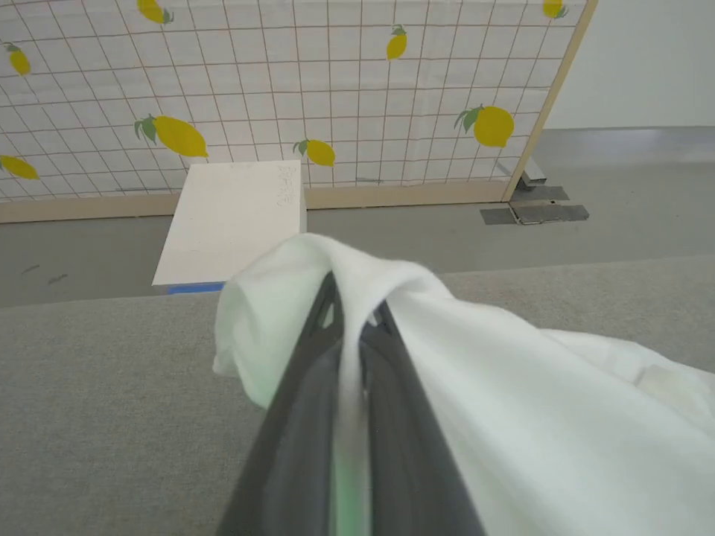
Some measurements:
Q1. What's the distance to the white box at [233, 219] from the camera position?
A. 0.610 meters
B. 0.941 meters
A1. A

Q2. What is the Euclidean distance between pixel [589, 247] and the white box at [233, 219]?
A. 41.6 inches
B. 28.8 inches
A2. B

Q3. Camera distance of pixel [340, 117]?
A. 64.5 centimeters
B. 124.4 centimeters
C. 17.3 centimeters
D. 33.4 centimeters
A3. A

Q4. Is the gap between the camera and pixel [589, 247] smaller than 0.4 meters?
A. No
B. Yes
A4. A

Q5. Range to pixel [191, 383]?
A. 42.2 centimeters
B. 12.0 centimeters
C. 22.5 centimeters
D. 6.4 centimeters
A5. C

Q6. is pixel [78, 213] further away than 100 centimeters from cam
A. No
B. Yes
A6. A

